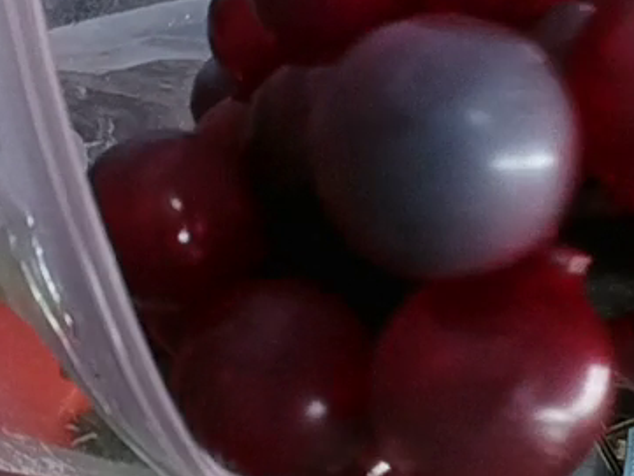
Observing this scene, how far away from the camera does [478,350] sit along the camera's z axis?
0.146 feet

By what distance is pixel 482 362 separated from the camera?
0.044 meters

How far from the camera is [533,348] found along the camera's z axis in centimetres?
4.3

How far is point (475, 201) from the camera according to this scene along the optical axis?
0.040m
